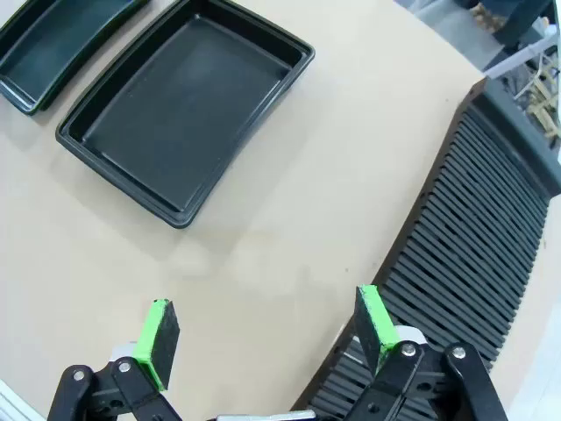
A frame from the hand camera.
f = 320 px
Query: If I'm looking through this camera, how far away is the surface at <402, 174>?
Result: In camera coordinates, the surface at <402, 174> has a depth of 11.2 in.
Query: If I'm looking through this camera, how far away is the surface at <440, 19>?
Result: In camera coordinates, the surface at <440, 19> has a depth of 29.0 in.
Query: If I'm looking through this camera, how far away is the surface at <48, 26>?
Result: In camera coordinates, the surface at <48, 26> has a depth of 9.1 in.
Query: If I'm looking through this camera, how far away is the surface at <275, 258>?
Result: In camera coordinates, the surface at <275, 258> has a depth of 9.9 in.
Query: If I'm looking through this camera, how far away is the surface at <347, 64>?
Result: In camera coordinates, the surface at <347, 64> has a depth of 11.4 in.
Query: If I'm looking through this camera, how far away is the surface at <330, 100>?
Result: In camera coordinates, the surface at <330, 100> has a depth of 11.0 in.
